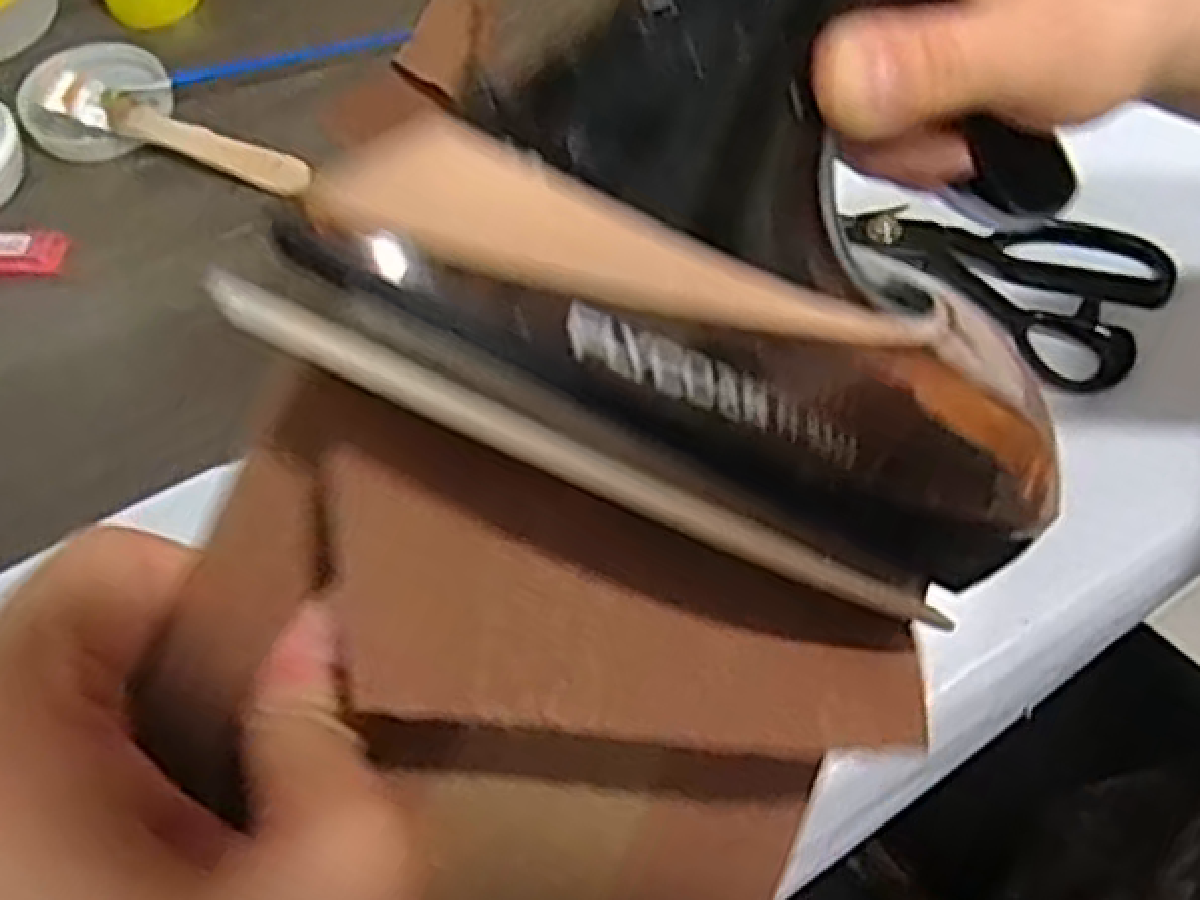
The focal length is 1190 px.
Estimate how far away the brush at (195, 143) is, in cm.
59.0
